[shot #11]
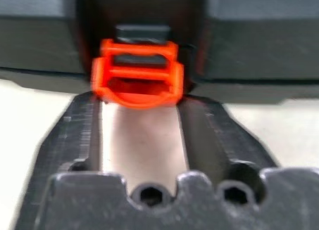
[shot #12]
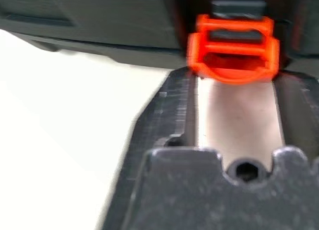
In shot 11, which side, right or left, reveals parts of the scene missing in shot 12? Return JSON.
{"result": "right"}
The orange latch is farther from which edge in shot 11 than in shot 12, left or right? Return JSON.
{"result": "right"}
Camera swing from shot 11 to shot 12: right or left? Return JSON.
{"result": "left"}
